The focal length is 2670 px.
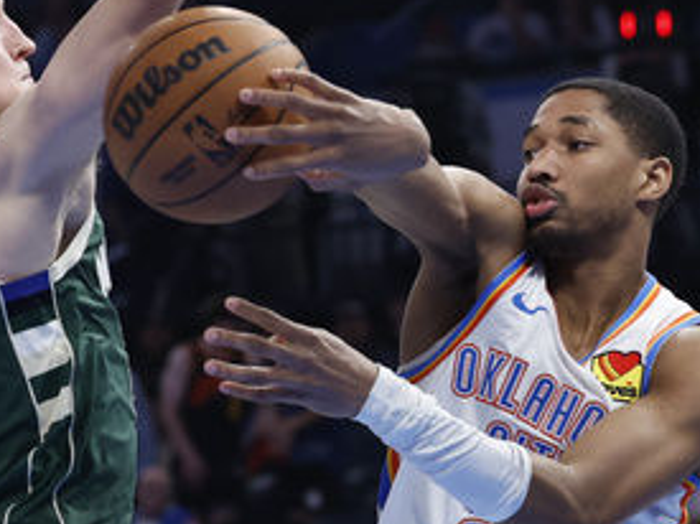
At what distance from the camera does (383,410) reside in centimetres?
487

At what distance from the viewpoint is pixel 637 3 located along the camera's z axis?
19230mm

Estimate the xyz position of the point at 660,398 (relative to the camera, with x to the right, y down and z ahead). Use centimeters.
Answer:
(62, 27, 534)

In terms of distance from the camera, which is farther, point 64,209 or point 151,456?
point 151,456

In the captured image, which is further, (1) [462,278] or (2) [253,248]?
(2) [253,248]

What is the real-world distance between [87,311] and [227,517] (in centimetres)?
1123

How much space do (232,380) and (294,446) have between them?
11.8 m

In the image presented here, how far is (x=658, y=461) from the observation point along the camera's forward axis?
519 centimetres

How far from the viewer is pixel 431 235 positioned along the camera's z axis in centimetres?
549

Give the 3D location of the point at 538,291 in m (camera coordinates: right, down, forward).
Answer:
(0.39, 0.06, 5.60)

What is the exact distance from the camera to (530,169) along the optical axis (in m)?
5.68

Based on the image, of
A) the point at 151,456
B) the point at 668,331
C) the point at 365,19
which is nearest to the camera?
the point at 668,331

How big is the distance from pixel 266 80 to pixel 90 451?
29.4 inches

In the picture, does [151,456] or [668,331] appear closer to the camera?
[668,331]

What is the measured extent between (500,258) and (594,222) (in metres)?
0.21

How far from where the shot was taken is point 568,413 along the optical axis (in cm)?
546

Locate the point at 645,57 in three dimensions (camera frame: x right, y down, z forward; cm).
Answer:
(191, -132, 1731)

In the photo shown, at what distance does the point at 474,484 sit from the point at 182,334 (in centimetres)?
1262

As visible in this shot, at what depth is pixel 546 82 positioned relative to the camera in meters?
18.4

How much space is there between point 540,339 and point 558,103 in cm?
56

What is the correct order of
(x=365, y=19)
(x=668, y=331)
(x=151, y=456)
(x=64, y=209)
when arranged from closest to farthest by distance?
(x=64, y=209), (x=668, y=331), (x=151, y=456), (x=365, y=19)

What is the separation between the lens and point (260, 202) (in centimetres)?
485

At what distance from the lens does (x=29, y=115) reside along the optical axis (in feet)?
14.5
